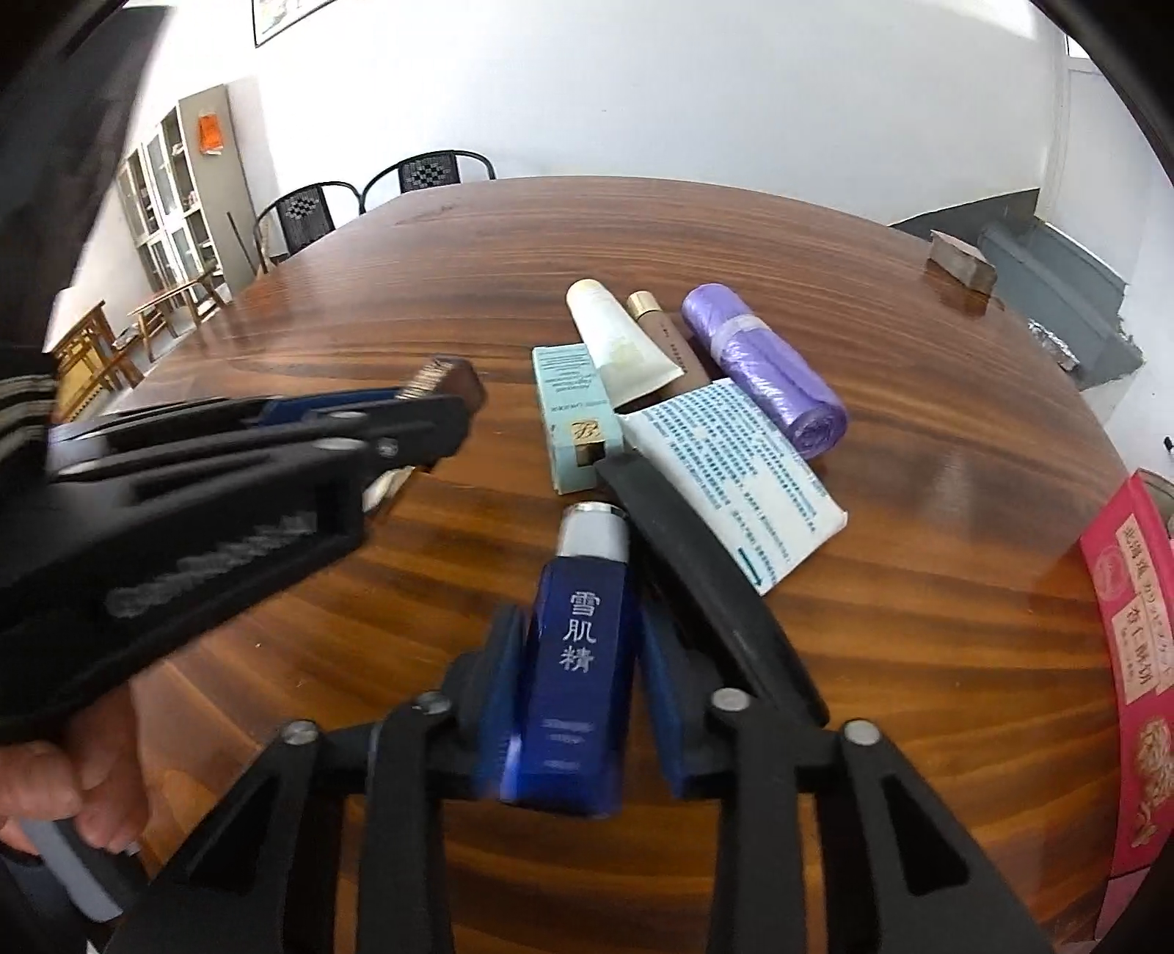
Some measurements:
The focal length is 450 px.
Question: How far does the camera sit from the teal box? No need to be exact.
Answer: It's roughly 15 centimetres from the lens.

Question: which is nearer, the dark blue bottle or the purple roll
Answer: The dark blue bottle is the nearer one.

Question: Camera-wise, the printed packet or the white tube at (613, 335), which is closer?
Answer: The printed packet, I think.

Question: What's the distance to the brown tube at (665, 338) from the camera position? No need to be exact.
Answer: Roughly 20 centimetres.

